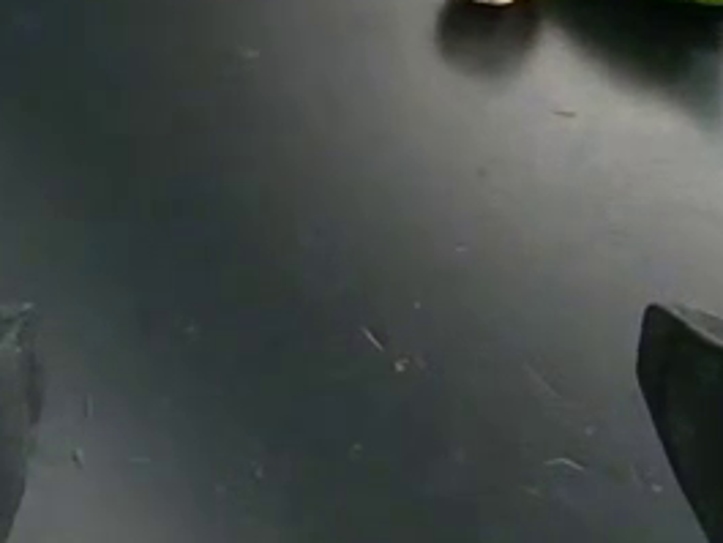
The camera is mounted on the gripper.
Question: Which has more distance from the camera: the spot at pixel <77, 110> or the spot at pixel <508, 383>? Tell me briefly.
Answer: I'd go with the spot at pixel <77, 110>.

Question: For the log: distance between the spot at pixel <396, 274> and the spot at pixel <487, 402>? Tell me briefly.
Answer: Best guess: 0.051 m.

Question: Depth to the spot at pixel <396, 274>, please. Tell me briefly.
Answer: Depth: 0.293 m.

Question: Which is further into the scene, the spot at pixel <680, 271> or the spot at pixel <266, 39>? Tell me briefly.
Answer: It would be the spot at pixel <266, 39>.

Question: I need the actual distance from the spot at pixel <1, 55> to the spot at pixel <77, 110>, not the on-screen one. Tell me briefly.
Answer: About 0.051 m, straight-line.

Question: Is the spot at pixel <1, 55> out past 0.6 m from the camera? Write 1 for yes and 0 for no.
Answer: 0

